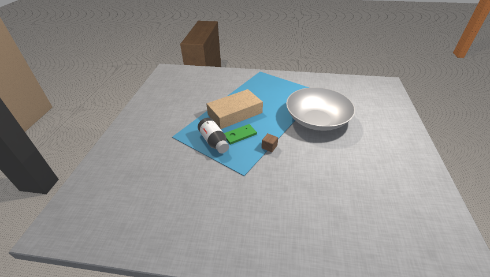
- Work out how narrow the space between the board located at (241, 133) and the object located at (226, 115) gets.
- 27mm
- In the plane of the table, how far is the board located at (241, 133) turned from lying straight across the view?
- 29 deg
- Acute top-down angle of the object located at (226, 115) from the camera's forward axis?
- 59 deg
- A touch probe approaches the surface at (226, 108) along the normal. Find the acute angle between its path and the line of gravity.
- 0 deg
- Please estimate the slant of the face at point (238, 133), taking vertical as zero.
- 90 deg
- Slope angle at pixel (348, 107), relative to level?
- 61 deg
